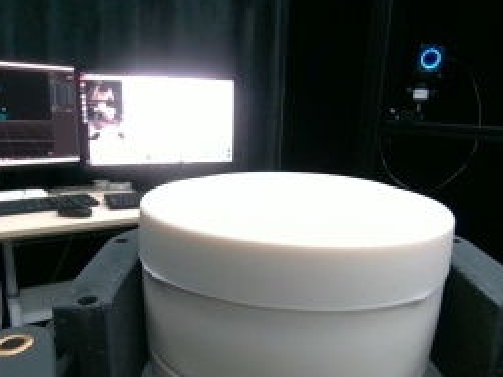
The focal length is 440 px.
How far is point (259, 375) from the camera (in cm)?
6.8
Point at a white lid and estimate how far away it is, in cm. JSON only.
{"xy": [273, 239], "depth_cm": 6.3}
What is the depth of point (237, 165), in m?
2.10
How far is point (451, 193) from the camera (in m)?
1.23
